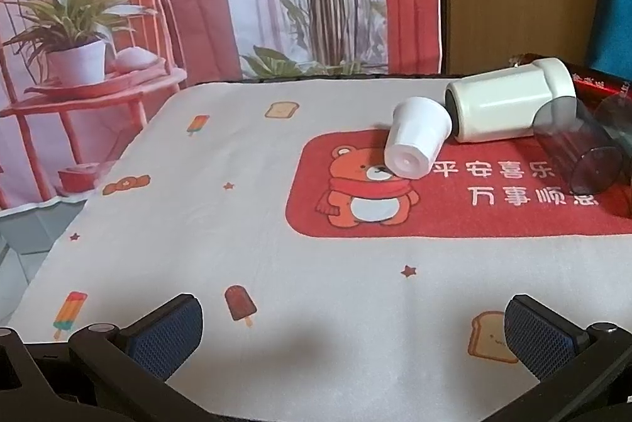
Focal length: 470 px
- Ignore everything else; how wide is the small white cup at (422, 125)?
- Side to side, the width of the small white cup at (422, 125) is about 5.2 cm.
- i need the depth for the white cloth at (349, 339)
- The camera sees the white cloth at (349, 339) at a depth of 32.4 cm.
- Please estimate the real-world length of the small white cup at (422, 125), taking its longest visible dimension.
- The overall length of the small white cup at (422, 125) works out to 8.4 cm.
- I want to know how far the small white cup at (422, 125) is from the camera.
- From where the picture was taken, the small white cup at (422, 125) is about 45.0 cm away.
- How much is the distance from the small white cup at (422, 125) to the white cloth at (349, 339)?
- From the small white cup at (422, 125) to the white cloth at (349, 339) it is 22.1 cm.
